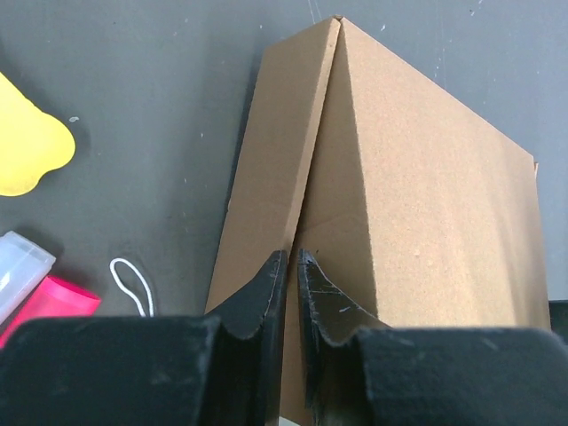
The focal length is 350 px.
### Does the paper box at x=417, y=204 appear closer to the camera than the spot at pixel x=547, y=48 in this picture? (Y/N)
Y

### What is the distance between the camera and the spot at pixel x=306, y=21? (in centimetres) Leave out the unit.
23.4

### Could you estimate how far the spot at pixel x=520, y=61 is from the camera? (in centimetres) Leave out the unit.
42.1

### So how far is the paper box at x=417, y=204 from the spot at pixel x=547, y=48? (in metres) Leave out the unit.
0.467

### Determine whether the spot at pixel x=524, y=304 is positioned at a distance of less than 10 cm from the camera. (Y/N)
N

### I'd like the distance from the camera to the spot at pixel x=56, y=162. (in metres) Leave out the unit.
0.145

